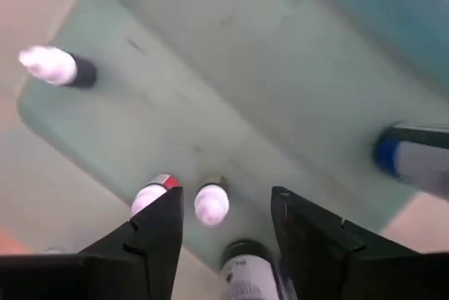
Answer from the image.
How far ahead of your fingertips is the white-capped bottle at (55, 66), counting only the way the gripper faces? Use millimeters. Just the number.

37

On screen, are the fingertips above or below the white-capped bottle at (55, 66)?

below

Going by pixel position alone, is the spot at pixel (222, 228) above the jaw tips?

no

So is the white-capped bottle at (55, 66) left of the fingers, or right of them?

left

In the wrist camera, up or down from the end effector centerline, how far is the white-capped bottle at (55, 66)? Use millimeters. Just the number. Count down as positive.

-49

